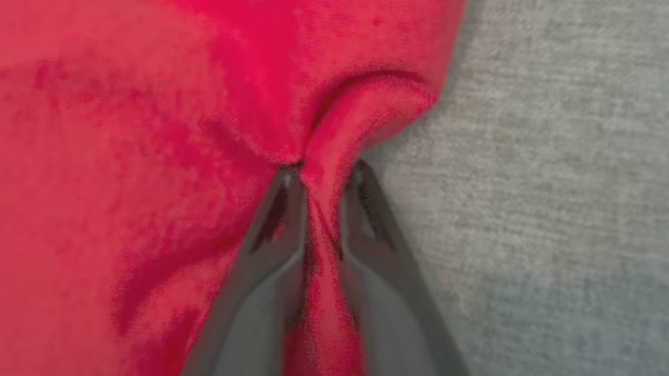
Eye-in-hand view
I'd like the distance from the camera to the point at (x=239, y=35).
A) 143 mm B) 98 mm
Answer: B
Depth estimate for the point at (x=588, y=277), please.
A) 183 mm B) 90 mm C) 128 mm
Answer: B
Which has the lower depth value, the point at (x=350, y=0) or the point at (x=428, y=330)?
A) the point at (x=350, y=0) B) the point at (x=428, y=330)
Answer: B
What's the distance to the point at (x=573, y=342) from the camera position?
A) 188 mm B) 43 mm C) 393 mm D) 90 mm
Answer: D
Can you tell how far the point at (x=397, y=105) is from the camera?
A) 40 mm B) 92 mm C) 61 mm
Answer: B
